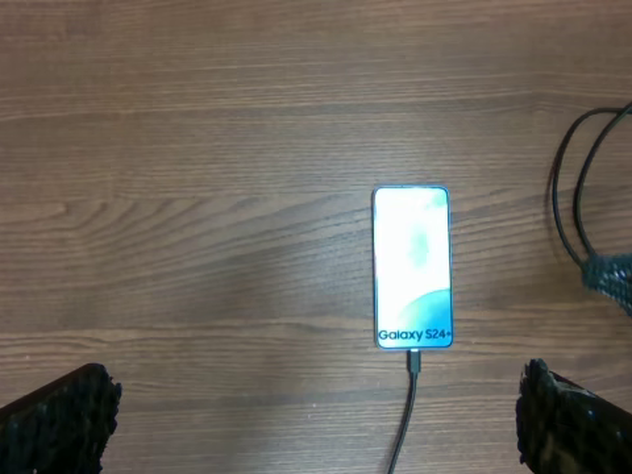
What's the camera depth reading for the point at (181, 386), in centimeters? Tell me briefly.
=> It's about 40.6 cm away.
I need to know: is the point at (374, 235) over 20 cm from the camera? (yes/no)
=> Yes.
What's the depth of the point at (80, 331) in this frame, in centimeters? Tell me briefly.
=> Its depth is about 40.7 cm.
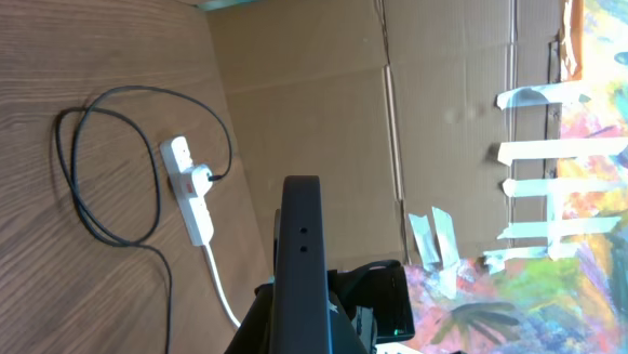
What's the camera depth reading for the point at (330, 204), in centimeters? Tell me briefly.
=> It's about 105.2 cm away.
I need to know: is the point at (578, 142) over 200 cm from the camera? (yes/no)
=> No.
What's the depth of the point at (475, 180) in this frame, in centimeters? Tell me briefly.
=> Its depth is about 100.4 cm.
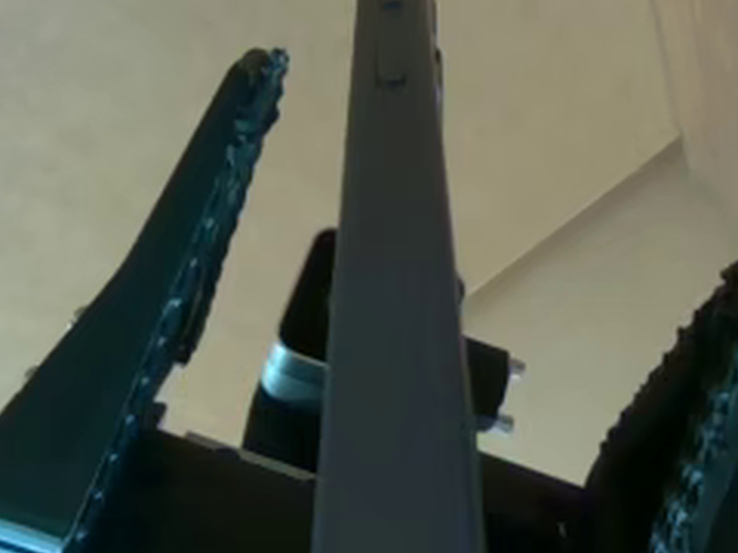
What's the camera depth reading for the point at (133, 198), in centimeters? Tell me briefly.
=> It's about 58.2 cm away.
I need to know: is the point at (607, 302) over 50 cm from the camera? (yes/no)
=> Yes.
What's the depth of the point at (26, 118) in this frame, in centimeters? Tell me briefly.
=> Its depth is about 49.3 cm.
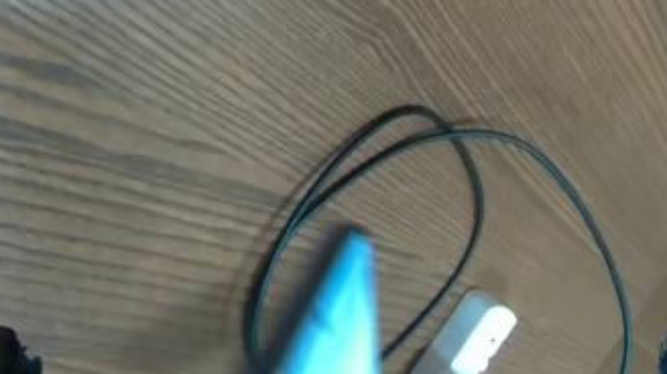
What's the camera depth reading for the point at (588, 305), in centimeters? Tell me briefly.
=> It's about 69.6 cm away.
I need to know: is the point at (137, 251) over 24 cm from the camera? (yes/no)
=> Yes.
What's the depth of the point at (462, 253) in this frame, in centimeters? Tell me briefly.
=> Its depth is about 48.4 cm.
